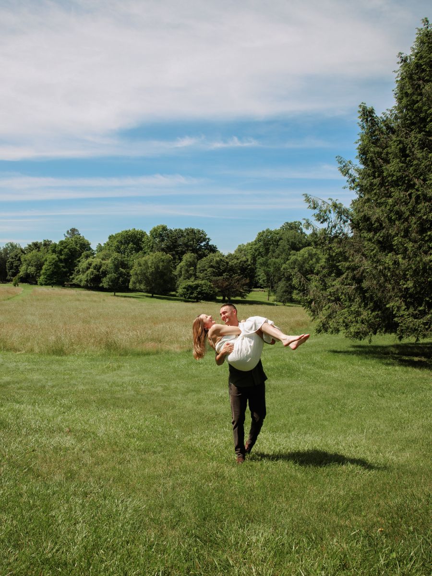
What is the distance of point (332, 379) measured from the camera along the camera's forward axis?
523 inches

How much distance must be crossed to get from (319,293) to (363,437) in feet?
35.7

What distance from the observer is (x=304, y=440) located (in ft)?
22.9

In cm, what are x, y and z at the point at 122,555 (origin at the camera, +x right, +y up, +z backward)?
(-76, -217, -335)

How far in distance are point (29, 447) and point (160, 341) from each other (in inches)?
572

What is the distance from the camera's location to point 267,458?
588 centimetres

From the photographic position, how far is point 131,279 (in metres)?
75.2

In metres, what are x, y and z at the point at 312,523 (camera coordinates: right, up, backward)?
(0.90, -2.20, -3.86)

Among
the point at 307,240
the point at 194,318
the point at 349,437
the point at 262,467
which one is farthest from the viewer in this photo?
the point at 194,318

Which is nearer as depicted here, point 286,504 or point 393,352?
point 286,504

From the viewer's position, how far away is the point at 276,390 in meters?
11.7

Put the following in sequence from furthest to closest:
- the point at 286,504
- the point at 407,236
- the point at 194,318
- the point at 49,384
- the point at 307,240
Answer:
1. the point at 194,318
2. the point at 307,240
3. the point at 407,236
4. the point at 49,384
5. the point at 286,504

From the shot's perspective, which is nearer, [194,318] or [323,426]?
[323,426]

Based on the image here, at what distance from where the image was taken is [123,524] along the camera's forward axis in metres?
3.77

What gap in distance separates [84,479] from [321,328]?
1405 centimetres

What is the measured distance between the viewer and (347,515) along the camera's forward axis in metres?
4.05

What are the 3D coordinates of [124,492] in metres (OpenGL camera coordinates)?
(-1.00, -2.24, -4.53)

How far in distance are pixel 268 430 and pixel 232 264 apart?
6845 centimetres

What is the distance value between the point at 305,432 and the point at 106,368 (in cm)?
925

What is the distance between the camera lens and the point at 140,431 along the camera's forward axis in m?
7.17

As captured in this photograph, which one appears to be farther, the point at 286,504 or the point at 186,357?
the point at 186,357

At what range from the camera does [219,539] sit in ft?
11.8

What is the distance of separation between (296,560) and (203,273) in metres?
70.9
